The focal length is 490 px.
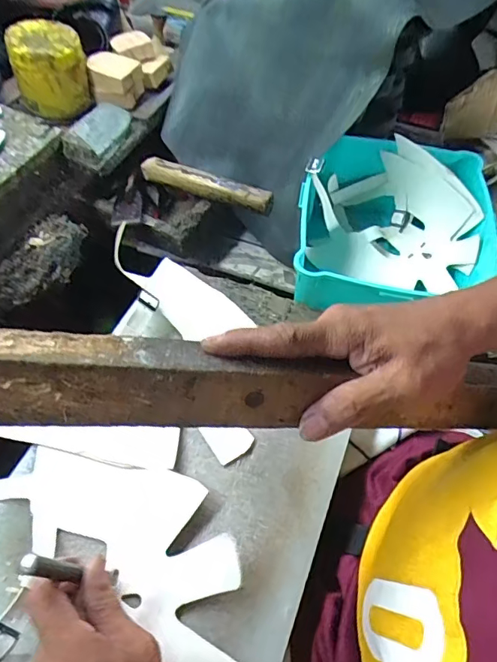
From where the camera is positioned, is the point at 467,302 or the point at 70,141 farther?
the point at 70,141

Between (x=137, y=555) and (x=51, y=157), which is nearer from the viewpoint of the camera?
(x=137, y=555)

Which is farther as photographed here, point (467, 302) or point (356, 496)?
point (356, 496)

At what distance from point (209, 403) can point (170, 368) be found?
35 mm

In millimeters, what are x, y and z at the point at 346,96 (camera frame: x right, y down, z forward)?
(136, -325, 684)

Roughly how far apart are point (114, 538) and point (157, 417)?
0.20m

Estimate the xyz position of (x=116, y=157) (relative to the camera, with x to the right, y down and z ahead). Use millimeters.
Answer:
(-179, -235, 669)

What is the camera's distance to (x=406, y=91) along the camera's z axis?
38.42 inches

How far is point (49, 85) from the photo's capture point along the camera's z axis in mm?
653

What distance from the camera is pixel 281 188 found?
75.2cm

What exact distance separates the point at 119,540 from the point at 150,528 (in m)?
0.03

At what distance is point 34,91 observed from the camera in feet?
2.16

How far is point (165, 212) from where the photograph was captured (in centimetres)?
78.4

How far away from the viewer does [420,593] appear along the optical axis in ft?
1.03

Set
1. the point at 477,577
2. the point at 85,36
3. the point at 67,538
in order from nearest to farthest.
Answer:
the point at 477,577 < the point at 67,538 < the point at 85,36

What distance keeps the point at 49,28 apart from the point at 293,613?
0.74m

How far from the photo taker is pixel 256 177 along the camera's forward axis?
750mm

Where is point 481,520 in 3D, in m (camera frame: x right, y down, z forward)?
(0.143, 0.116, 0.303)

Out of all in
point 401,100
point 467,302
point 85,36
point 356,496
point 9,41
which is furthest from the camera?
point 401,100

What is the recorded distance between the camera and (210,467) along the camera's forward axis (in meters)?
0.46

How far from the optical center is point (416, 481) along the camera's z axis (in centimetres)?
41.1

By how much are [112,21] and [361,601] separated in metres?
0.84

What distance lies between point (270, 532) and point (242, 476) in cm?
5.5
